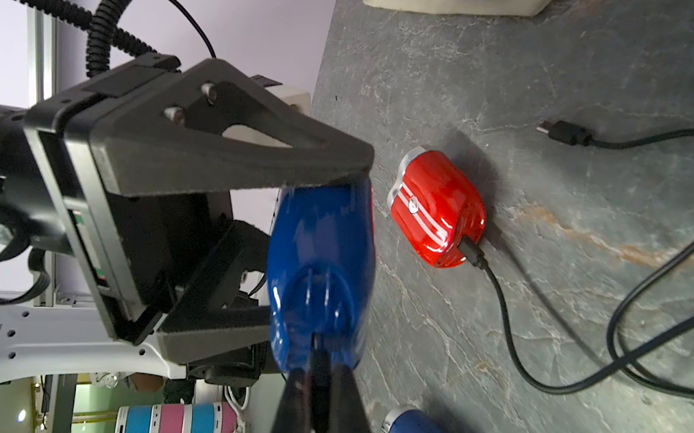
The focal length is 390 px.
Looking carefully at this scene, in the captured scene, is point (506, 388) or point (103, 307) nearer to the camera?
point (103, 307)

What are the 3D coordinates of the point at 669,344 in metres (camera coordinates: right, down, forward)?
(0.115, 0.041, 0.157)

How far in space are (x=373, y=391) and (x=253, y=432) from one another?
1.629 feet

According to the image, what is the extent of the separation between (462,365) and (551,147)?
0.426 ft

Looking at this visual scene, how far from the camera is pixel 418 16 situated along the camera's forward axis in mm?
328

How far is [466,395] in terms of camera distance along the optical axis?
0.819ft

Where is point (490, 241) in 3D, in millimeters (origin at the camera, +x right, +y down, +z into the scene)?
(82, 12, 238)

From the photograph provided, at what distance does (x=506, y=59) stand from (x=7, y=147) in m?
0.25

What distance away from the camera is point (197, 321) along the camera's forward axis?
0.511 feet

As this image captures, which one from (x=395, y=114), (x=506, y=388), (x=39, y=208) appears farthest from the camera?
(x=395, y=114)

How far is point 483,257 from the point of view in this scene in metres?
0.22

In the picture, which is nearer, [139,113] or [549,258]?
[139,113]

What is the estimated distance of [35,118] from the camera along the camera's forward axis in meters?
0.10

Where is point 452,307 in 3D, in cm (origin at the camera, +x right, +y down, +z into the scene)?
(6.6, 5.2, 26.5)

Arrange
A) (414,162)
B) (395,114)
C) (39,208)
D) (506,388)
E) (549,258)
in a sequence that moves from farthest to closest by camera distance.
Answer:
(395,114)
(414,162)
(506,388)
(549,258)
(39,208)

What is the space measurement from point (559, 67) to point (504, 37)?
48mm

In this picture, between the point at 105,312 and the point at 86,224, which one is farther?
the point at 105,312

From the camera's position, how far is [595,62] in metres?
0.18

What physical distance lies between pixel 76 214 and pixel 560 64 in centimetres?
22.3

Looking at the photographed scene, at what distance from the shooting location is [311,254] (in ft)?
0.37

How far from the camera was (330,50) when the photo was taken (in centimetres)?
53.5

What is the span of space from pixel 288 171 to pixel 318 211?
0.047 feet

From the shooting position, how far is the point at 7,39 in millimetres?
474
